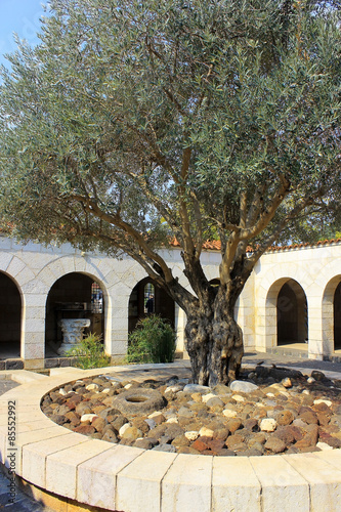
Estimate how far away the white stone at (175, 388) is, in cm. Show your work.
Opposite edges: (164, 391), (183, 386)
Actual size: about 27.4 cm
Size in the image = sqrt((183 - 164)^2 + (391 - 386)^2) = 20 px
Focal length: about 410 px
Depth = focal length * actual size / size in the image = 410 * 27.4 / 20 = 561.7 cm
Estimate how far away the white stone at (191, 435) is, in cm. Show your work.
Opposite edges: (184, 435), (198, 435)
Actual size: about 14.3 cm
Size in the image = 198 - 184 = 14 px
Depth = focal length * actual size / size in the image = 410 * 14.3 / 14 = 418.8 cm
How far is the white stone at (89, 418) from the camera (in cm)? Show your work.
Opposite edges: (81, 416), (97, 417)
Actual size: about 19.2 cm
Size in the image = sqrt((97 - 81)^2 + (417 - 416)^2) = 16 px
Depth = focal length * actual size / size in the image = 410 * 19.2 / 16 = 492.0 cm
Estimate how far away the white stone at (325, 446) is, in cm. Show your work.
Opposite edges: (316, 445), (333, 448)
Actual size: about 16.3 cm
Size in the image = sqrt((333 - 316)^2 + (448 - 445)^2) = 17 px
Depth = focal length * actual size / size in the image = 410 * 16.3 / 17 = 393.1 cm
